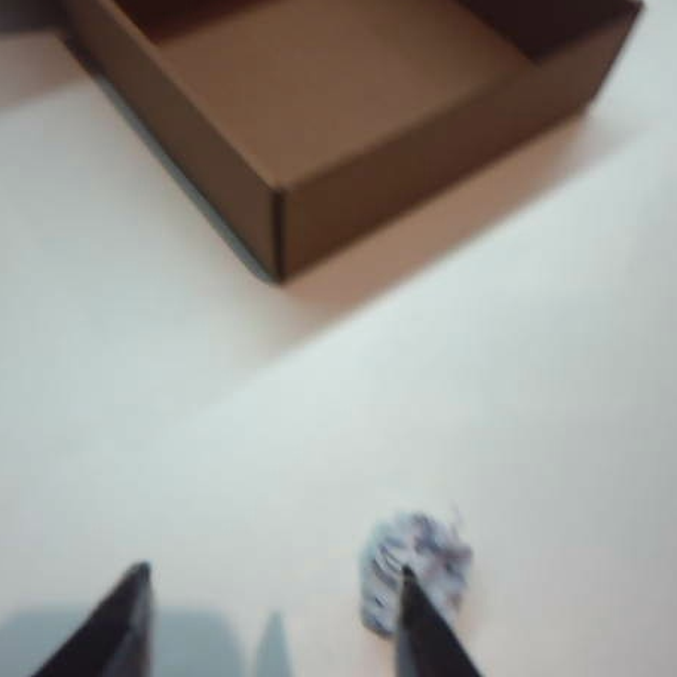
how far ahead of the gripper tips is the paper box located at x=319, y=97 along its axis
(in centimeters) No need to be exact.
30 centimeters

